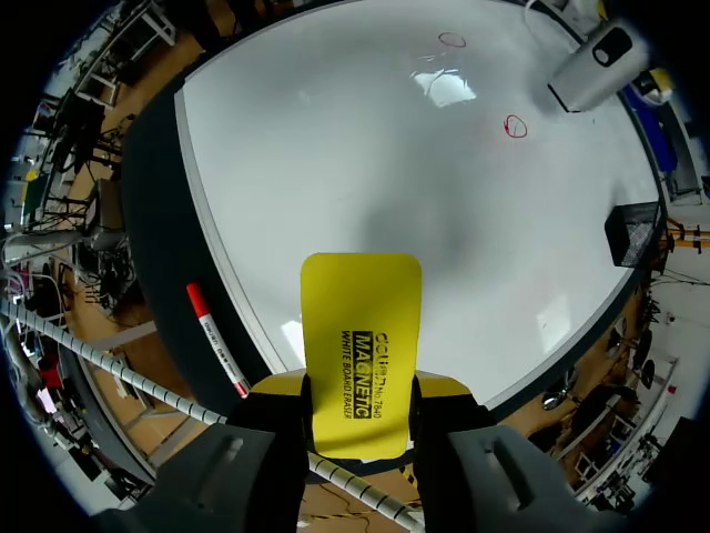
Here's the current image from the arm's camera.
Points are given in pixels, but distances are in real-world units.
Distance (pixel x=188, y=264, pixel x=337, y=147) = 20.1 centimetres
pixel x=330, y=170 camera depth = 19.2 centimetres
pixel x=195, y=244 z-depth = 20.5 centimetres
